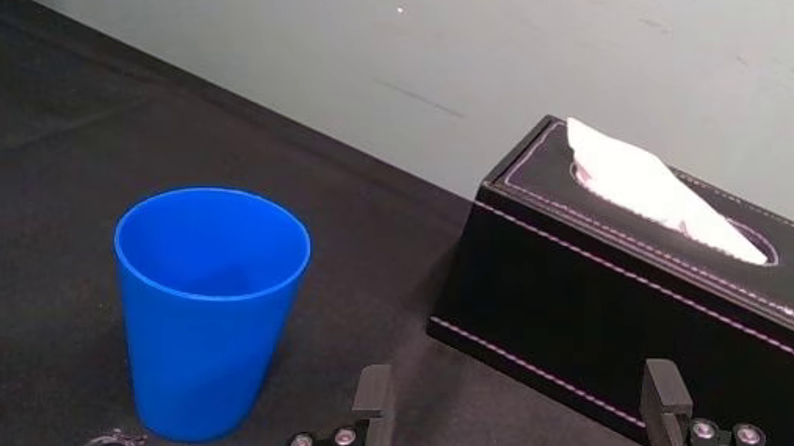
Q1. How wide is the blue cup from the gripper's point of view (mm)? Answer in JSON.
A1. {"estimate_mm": 53}

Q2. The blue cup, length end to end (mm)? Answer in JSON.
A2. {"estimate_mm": 95}

